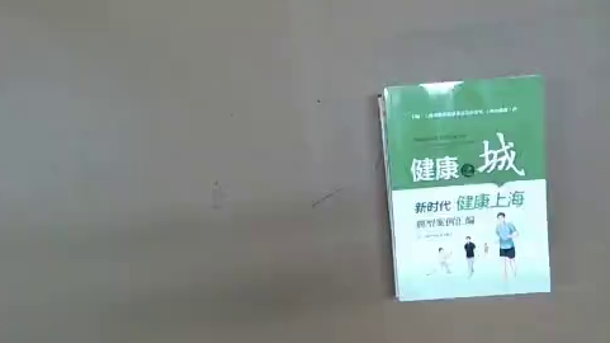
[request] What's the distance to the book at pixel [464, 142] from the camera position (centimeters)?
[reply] The depth is 53.7cm.
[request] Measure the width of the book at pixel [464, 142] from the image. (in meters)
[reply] My estimate is 0.174m.
